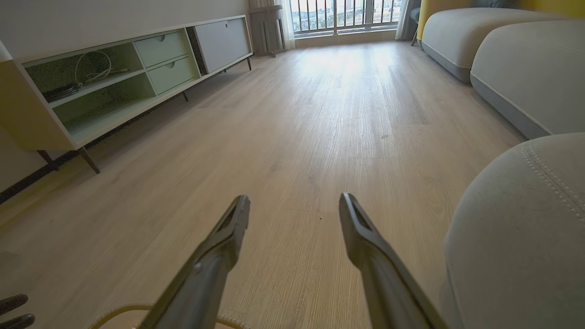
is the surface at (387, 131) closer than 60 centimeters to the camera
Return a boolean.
false
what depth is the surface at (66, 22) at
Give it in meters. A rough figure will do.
1.13 meters
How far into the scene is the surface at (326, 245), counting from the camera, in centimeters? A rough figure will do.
57 centimeters
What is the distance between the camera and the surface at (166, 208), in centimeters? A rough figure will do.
78 centimeters
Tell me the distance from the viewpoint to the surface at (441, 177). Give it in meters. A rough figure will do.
0.71 meters
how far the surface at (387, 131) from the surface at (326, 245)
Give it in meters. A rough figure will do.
0.65 meters
